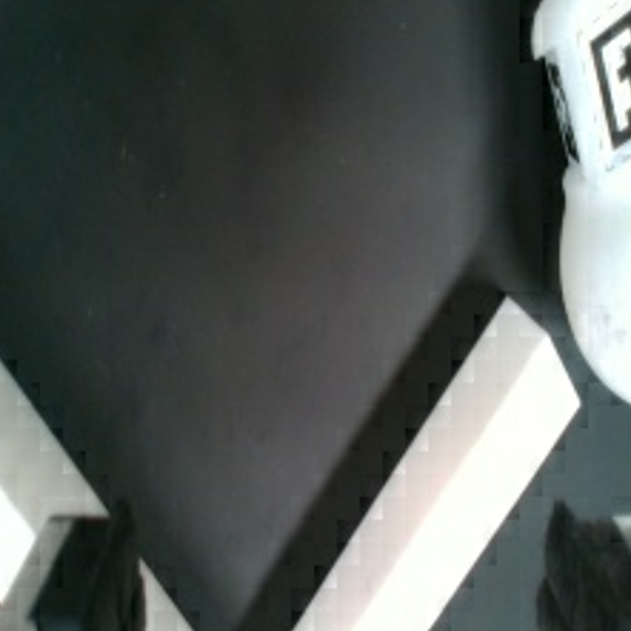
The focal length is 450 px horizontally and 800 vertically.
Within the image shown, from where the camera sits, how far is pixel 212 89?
0.549ft

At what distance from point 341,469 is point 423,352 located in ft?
0.147

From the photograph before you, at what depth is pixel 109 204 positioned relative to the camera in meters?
0.171

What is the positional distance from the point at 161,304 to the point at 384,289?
89 mm

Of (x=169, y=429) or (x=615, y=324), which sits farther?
(x=169, y=429)

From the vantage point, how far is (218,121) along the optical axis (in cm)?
16.9

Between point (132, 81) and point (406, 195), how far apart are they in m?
0.106

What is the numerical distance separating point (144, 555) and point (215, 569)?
3.0 cm

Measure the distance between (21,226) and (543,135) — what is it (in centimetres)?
20.1

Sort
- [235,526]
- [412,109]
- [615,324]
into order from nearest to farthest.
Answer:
[615,324] → [412,109] → [235,526]

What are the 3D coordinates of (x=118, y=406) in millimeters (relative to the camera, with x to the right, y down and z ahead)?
(-79, 21, 183)

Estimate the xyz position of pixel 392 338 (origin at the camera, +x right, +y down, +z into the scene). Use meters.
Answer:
(0.032, 0.005, 0.186)

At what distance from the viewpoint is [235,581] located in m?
0.198

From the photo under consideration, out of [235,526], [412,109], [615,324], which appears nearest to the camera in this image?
[615,324]

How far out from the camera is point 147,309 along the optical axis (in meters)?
0.178

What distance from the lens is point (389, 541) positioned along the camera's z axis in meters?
0.178

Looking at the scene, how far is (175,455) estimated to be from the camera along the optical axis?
0.617 feet

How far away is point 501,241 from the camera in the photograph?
18.3cm

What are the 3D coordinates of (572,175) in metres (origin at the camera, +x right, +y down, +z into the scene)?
(0.088, -0.027, 0.155)

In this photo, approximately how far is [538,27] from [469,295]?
0.201ft

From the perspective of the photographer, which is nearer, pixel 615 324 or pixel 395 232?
pixel 615 324

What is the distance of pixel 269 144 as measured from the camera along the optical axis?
0.562 feet

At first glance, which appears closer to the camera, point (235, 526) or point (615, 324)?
point (615, 324)
